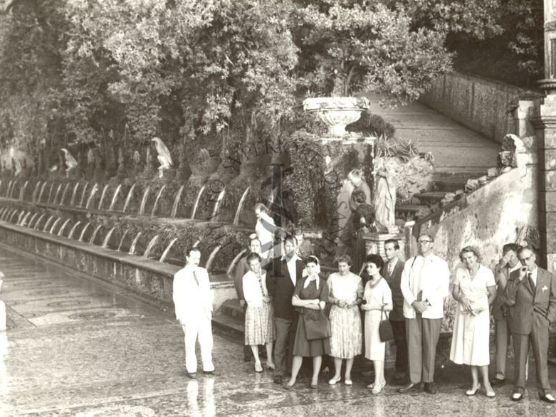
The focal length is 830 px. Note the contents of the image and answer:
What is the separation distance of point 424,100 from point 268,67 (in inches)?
384

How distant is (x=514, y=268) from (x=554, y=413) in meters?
1.83

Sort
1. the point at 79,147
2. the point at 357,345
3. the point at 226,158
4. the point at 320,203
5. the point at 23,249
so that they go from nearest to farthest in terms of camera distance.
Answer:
1. the point at 357,345
2. the point at 320,203
3. the point at 226,158
4. the point at 23,249
5. the point at 79,147

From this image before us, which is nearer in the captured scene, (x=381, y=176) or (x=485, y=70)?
(x=381, y=176)

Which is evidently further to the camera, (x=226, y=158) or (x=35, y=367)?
(x=226, y=158)

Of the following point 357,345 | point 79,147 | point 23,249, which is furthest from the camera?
point 79,147

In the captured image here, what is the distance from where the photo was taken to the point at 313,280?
9.76 meters

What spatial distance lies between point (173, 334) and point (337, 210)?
10.7 feet

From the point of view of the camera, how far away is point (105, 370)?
10.7 m

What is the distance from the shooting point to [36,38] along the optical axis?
29.6m

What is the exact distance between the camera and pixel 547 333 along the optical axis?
30.3 ft

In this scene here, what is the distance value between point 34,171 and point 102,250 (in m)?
22.7

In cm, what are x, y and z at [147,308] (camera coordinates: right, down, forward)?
(-244, 186, 1550)

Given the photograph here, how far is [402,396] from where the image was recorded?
30.4 ft

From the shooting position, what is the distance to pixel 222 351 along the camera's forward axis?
11.8 metres

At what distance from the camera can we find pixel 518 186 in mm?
12211

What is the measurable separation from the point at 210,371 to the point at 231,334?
7.63 ft

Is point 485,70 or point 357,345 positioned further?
point 485,70

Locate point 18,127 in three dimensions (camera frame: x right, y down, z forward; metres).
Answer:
(-10.27, -3.23, 32.95)

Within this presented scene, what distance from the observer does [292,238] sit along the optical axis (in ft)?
33.5

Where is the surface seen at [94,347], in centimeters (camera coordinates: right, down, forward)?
(-268, 203, 1215)

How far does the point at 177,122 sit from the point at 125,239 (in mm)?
5287

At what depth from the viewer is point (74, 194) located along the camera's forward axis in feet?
107
